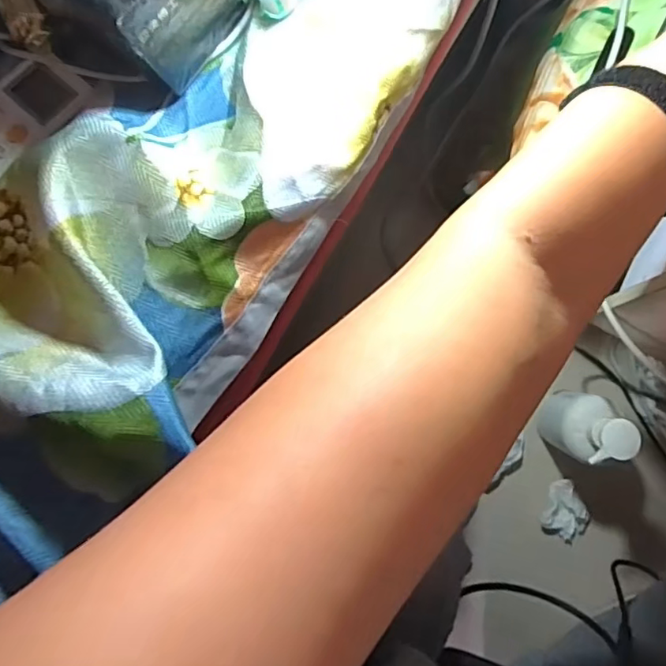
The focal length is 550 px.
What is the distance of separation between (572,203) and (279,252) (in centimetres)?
16.2

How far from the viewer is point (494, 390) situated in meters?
0.186

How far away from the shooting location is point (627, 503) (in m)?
0.717

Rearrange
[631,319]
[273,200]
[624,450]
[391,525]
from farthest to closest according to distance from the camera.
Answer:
[624,450]
[631,319]
[273,200]
[391,525]

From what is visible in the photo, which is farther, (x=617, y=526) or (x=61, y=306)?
(x=617, y=526)

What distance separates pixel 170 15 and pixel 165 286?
5.37 inches

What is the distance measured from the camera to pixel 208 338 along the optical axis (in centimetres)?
30.6

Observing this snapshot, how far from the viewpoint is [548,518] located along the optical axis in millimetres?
715

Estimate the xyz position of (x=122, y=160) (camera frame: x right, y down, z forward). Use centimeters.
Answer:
(-10.6, -9.0, 28.5)

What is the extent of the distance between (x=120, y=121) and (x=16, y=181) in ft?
0.201

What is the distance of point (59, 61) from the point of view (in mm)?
311

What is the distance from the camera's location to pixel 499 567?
2.414ft

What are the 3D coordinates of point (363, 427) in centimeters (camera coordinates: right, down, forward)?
(1.0, 2.6, 17.1)

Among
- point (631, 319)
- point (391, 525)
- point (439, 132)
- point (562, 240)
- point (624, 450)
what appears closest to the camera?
point (391, 525)

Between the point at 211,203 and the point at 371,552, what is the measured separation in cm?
19.6

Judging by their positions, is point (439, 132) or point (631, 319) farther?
point (439, 132)

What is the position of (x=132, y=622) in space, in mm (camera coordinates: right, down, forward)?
(-43, 62, 144)

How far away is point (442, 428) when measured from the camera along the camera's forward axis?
17.5 cm

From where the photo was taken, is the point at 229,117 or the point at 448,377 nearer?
the point at 448,377

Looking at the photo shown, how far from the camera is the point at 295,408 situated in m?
0.183

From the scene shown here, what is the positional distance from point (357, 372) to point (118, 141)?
18.9cm

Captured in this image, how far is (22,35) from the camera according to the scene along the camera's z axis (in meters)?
0.299

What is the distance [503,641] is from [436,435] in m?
0.666
